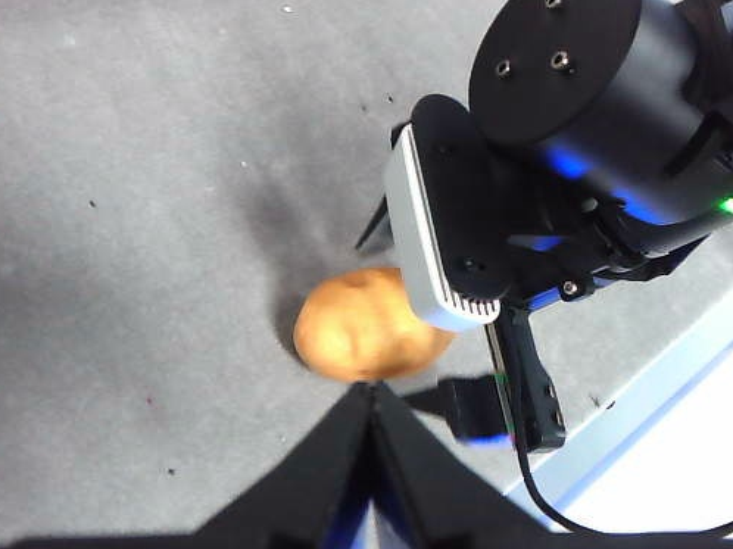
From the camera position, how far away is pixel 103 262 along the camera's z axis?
34.9cm

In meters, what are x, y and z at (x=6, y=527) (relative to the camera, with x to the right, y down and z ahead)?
(-0.155, 0.109, 0.290)

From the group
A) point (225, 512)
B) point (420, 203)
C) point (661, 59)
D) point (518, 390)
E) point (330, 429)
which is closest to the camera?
point (225, 512)

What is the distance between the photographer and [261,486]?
0.090 meters

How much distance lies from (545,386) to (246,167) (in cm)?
21.7

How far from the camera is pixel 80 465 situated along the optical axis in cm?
31.0

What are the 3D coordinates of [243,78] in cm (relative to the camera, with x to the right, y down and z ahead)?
(-7.8, -12.5, 42.6)

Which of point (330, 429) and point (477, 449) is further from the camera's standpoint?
point (477, 449)

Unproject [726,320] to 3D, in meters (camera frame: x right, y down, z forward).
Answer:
(0.280, 0.035, 0.522)

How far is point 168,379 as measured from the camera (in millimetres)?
340

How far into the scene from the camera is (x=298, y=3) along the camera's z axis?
0.466 m

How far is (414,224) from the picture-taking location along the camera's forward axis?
0.227m

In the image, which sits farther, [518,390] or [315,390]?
[315,390]

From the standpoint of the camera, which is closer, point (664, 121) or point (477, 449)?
point (664, 121)

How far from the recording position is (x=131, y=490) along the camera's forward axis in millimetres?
315

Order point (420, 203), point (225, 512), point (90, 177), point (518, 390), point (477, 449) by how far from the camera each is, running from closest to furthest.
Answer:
point (225, 512) → point (420, 203) → point (518, 390) → point (90, 177) → point (477, 449)

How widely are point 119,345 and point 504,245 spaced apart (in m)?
0.205

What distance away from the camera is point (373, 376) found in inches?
14.04

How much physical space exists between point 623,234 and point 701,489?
289 millimetres

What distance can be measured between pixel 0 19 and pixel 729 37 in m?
0.368

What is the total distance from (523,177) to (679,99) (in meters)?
0.057

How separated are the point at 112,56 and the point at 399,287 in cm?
21.9

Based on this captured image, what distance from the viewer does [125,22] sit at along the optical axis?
0.408 m
